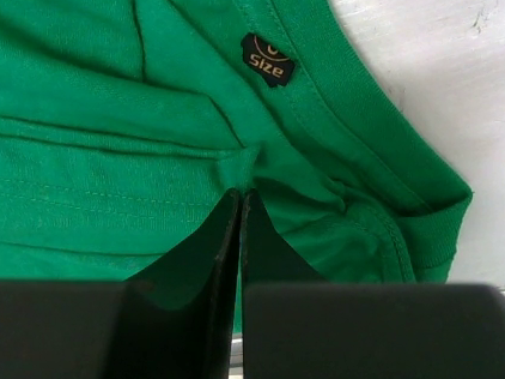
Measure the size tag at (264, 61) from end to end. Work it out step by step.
True size ≈ 1.8 cm
Edges: (241, 43), (290, 80)
Size in the image = sqrt((290 - 241)^2 + (80 - 43)^2) = 61 px
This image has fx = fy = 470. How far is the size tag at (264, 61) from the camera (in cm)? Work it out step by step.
Distance = focal length * true size / size in the image = 470 * 1.8 / 61 = 13.9 cm
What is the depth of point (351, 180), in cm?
15.7
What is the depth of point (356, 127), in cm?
14.7
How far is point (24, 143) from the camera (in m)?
0.164
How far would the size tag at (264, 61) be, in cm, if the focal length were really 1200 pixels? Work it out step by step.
Distance = focal length * true size / size in the image = 1200 * 1.8 / 61 = 35.4 cm
